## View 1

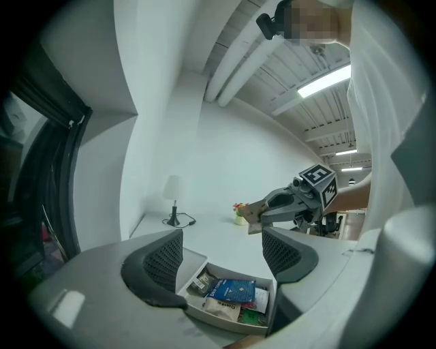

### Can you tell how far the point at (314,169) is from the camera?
about 194 millimeters

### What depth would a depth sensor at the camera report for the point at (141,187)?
about 632 millimeters

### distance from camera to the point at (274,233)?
about 68 millimeters

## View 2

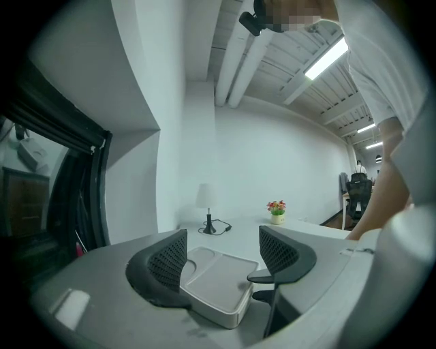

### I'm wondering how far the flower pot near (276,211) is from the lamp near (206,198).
about 596 millimeters

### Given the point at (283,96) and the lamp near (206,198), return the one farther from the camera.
the point at (283,96)

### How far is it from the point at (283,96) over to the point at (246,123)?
about 1129 millimeters

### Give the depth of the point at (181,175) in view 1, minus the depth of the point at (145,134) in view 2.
619 millimeters

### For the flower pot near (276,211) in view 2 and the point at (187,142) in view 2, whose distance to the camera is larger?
the point at (187,142) in view 2

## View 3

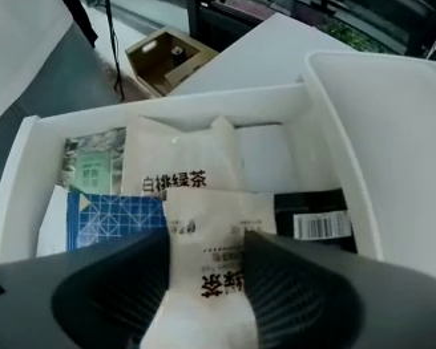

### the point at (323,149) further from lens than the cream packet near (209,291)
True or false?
true

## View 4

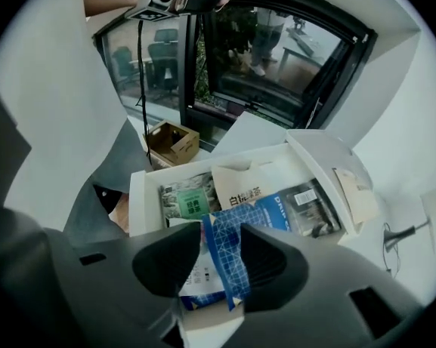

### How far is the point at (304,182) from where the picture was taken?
about 165 millimeters

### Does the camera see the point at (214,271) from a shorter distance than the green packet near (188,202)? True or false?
true

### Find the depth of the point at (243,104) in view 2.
about 1511 millimeters

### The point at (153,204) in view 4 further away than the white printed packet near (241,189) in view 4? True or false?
false

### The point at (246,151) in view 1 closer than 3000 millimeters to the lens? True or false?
true

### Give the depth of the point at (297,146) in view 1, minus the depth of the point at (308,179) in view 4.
2214 millimeters

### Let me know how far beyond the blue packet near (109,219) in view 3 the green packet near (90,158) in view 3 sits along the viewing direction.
about 38 millimeters

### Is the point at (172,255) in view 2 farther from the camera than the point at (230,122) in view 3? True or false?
false

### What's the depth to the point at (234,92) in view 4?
about 849 millimeters

